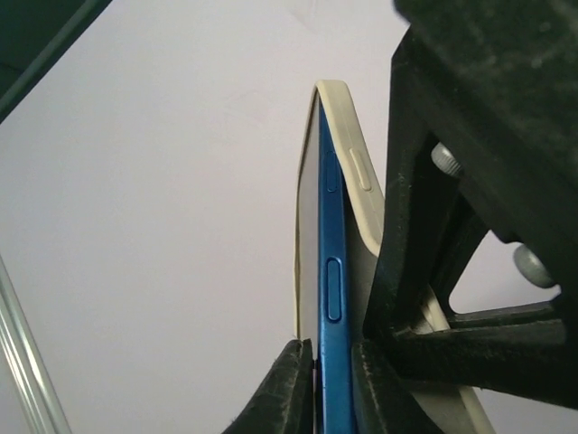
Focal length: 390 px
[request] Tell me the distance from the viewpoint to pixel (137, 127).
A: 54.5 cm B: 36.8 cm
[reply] A
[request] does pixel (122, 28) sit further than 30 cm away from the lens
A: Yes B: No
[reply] A
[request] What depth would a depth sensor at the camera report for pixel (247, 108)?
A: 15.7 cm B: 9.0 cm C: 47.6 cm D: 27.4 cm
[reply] C
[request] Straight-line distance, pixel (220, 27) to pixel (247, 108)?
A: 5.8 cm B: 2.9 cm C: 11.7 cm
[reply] C
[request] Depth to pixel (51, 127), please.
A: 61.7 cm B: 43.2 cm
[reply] A
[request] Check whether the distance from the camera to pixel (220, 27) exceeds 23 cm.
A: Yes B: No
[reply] A
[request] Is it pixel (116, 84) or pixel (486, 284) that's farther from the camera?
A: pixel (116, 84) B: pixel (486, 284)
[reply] A
